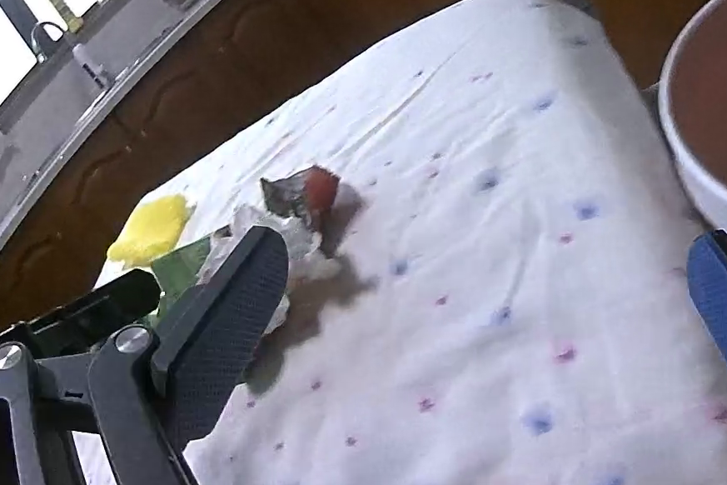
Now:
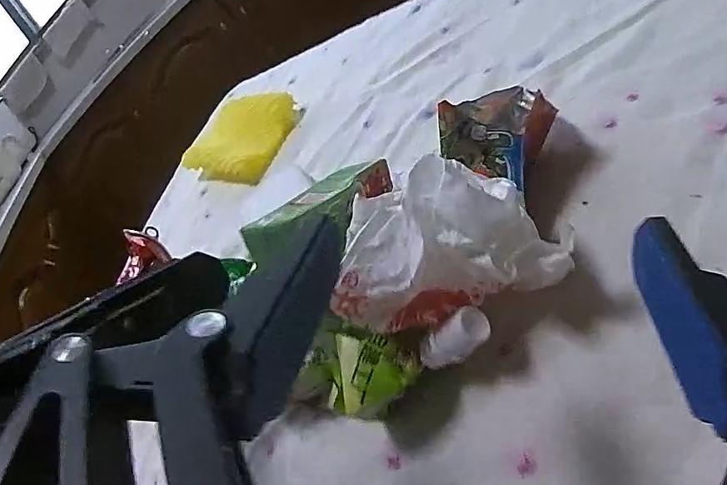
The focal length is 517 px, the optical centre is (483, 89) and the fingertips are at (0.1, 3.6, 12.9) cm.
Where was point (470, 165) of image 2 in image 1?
[283, 216]
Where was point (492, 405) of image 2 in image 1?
[299, 354]
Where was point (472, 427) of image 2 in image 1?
[289, 370]
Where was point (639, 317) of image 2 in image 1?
[376, 290]
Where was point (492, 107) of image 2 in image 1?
[295, 181]
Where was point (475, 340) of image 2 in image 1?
[282, 314]
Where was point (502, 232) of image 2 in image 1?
[299, 253]
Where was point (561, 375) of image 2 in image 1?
[335, 330]
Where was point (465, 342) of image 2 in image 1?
[274, 312]
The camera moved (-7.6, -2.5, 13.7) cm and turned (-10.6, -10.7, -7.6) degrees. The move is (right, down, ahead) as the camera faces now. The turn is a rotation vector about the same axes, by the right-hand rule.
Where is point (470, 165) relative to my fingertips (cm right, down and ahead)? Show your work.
In image 1: (283, 216)
Lens distortion: too large to triangulate
Depth ≈ 23.3 cm
Right of the camera = (x - centre x) * depth / focal length = (470 - 483) * 23.3 / 517 = -0.6 cm
Down from the camera = (y - centre y) * depth / focal length = (165 - 89) * 23.3 / 517 = 3.4 cm
From the fingertips = (right, down, depth) - fingertips = (-0.6, 3.4, 23.3) - (0.1, 3.6, 12.9) = (-0.7, -0.2, 10.4) cm
Between the fingers? no
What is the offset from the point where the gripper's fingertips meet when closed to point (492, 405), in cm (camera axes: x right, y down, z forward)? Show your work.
In image 1: (299, 354)
Lens distortion: large, but it has little effect on this depth
With the camera's turn undone = (299, 354) rotated by (10.6, 10.7, 7.6) degrees = (387, 216)
Disparity in y = 216 - 405 = -189 px
Pixels from centre = 216 - 89 = 127 px
Depth = (focal length * move down - pixels from centre * move ahead) / disparity = (517 * (-2.5) - 127 * 13.7) / (-189) = (-1292.5 - 1739.9) / (-189) = -3032.4 / (-189) = 16.0 cm
Right of the camera ≈ 0.3 cm
Down from the camera ≈ 11.3 cm
From the fingertips = (right, down, depth) - fingertips = (0.3, 11.3, 16.0) - (0.1, 3.6, 12.9) = (0.2, 7.7, 3.1) cm
Between the fingers? no
